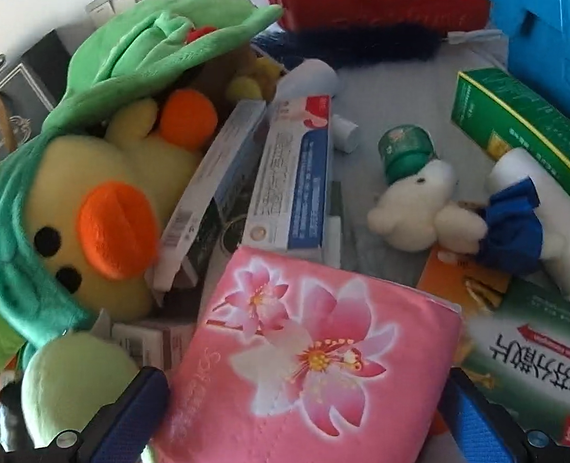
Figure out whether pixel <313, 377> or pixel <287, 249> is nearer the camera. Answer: pixel <313, 377>
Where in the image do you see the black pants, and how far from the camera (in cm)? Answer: This photo doesn't show any black pants.
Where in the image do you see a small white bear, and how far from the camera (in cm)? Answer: <440, 219>, 15.1 cm
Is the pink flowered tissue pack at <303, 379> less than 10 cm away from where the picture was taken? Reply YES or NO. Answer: YES
